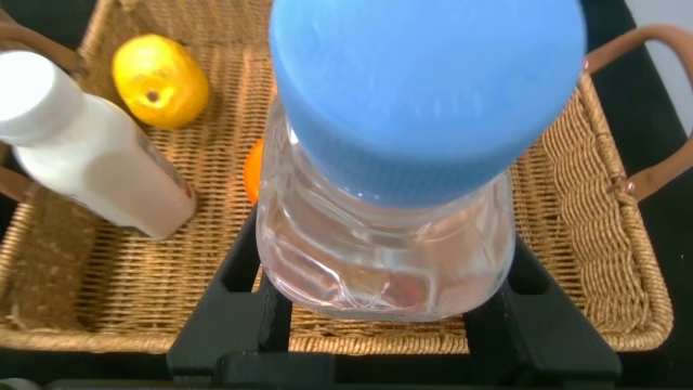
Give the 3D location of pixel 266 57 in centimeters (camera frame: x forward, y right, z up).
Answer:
(35.7, -7.9, 14.3)

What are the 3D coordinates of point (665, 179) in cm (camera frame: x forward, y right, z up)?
(23.4, 21.6, 1.3)

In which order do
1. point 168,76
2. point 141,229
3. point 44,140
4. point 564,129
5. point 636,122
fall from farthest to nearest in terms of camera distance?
point 636,122
point 564,129
point 168,76
point 141,229
point 44,140

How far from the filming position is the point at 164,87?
27.5 centimetres

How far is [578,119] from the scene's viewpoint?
0.281 meters

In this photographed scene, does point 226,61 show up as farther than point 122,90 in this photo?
Yes

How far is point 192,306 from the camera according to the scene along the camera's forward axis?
0.262 meters

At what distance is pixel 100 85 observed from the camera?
0.933 ft

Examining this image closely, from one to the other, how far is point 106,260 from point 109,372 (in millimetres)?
82

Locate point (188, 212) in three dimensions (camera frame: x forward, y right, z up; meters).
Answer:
(0.279, -0.123, -0.011)

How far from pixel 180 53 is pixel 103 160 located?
13.6cm

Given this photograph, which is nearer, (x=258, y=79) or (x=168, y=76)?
(x=168, y=76)

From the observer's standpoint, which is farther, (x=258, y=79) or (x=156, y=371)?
(x=258, y=79)

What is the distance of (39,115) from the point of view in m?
0.152

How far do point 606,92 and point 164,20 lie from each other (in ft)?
1.459

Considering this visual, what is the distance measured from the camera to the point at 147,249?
0.281 m

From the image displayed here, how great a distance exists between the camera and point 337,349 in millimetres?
193

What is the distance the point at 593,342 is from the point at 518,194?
246mm

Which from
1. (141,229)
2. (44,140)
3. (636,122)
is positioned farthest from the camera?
(636,122)

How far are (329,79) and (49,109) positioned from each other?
16.5 centimetres

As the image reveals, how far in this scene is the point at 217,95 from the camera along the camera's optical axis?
0.337 m

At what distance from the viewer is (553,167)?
0.309 m

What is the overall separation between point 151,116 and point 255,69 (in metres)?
0.113
